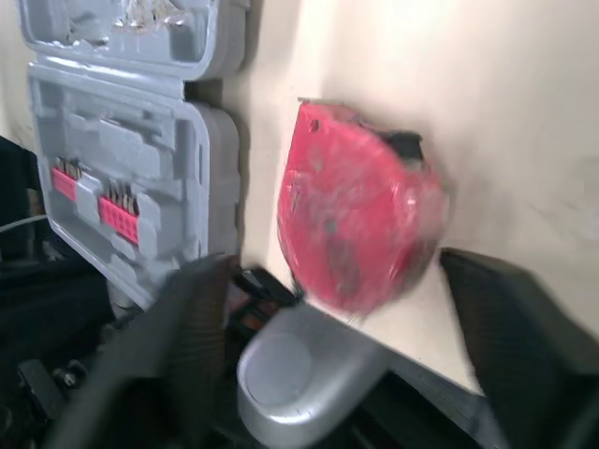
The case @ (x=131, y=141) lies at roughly one hundred ninety millimetres from the camera.
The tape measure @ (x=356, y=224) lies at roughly one hundred four millimetres from the camera.
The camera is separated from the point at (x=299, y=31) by one hundred thirty-one millimetres.
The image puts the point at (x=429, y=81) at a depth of one hundred seven millimetres.
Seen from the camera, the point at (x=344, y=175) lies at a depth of one hundred five millimetres.
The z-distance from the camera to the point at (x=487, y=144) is one hundred one millimetres.
